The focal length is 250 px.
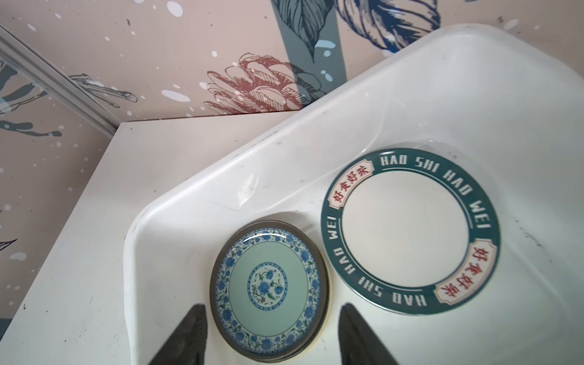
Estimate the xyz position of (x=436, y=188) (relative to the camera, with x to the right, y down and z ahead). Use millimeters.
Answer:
(171, 5, 316)

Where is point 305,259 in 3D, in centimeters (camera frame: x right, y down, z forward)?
(1.6, 9.1, 33.1)

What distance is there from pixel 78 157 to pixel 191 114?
0.324 m

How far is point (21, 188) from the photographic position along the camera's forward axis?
0.508m

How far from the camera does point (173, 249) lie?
30.7 cm

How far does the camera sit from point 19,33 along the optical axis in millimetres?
449

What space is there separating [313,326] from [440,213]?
189 millimetres

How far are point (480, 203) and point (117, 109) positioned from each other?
755mm

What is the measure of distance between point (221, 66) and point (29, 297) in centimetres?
56.6

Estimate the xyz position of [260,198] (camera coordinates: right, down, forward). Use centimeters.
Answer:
(-4.3, 2.0, 33.8)

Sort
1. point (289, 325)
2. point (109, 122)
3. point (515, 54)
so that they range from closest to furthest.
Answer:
point (515, 54) → point (289, 325) → point (109, 122)

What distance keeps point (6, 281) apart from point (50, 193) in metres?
0.184

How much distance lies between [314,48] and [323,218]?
241 mm

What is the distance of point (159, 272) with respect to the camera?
0.276m

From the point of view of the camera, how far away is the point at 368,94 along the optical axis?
27.3 cm

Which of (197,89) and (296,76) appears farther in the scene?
(197,89)

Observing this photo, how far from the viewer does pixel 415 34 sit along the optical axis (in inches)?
13.41

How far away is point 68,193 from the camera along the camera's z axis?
59.0 cm

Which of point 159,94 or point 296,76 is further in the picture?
point 159,94

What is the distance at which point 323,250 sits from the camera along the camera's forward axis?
34.5 centimetres

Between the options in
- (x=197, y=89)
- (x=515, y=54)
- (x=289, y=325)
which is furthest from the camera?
(x=197, y=89)

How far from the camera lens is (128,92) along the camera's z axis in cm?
55.0

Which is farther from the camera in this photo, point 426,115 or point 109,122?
point 109,122
